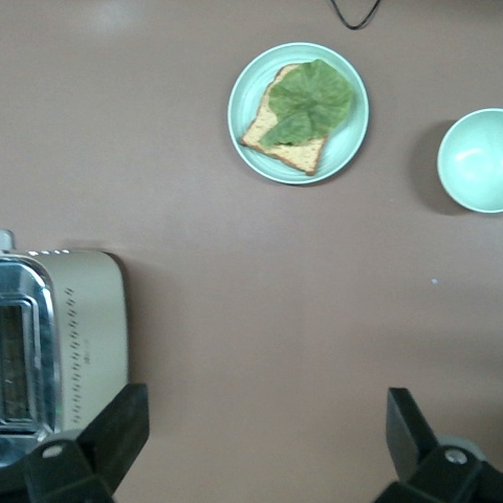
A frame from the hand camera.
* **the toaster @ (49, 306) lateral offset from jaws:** 27 centimetres left
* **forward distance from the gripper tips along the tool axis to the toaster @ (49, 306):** 30 centimetres
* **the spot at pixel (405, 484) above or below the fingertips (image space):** below
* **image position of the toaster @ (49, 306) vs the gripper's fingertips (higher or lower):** higher
